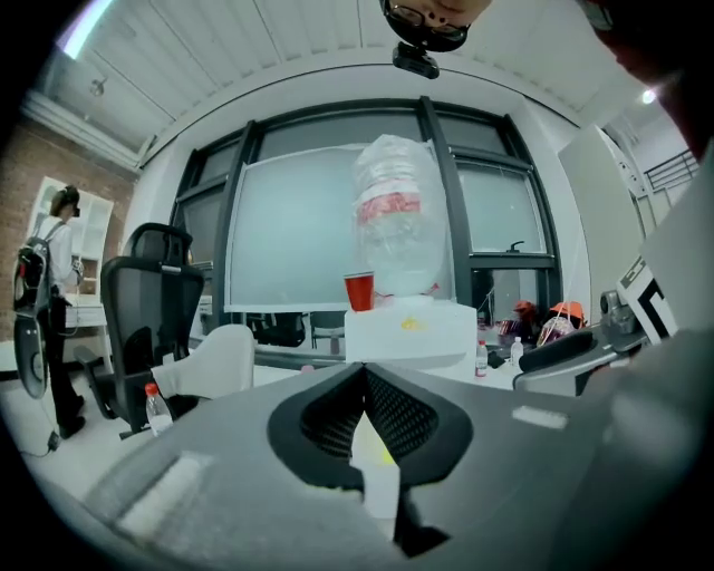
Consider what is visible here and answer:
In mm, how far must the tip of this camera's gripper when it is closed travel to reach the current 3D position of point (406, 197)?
397

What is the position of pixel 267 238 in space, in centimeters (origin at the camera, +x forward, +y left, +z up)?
(111.4, 66.6, 32.3)

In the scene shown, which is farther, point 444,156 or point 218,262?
point 218,262

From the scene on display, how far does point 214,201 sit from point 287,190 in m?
0.82

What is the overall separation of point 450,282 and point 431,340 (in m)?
0.79

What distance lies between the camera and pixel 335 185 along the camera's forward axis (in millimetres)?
1089

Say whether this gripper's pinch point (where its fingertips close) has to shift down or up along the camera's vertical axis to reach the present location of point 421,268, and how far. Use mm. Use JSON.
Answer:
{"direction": "up", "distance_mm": 90}

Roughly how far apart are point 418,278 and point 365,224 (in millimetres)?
199

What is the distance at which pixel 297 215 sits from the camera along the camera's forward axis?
3.612ft

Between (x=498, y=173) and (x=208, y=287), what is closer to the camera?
(x=498, y=173)

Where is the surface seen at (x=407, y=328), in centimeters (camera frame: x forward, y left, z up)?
(33.5, -10.1, -9.6)

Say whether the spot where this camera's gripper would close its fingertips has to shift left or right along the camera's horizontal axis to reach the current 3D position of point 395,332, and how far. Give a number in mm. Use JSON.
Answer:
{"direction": "right", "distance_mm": 68}

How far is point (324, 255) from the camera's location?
1075 millimetres

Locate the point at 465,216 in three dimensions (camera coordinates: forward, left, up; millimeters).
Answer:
(918, -674, 414)

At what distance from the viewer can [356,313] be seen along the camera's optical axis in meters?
0.35

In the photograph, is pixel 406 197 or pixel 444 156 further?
pixel 444 156

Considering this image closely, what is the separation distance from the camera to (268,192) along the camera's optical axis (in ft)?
3.72

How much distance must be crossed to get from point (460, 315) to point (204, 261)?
5.555ft

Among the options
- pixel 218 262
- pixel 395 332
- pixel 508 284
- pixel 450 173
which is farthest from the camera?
pixel 508 284

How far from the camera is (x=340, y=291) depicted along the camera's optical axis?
3.479ft

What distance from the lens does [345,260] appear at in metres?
1.06

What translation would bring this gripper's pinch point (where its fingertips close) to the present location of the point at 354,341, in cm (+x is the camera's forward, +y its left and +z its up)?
(23.3, 1.8, -7.2)

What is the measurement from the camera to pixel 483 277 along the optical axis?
1.19m

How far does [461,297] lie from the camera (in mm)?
901

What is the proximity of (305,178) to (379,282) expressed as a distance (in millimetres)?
1135

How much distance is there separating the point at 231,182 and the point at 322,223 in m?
0.92

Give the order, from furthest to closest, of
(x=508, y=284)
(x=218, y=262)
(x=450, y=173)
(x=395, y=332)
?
(x=508, y=284)
(x=218, y=262)
(x=450, y=173)
(x=395, y=332)
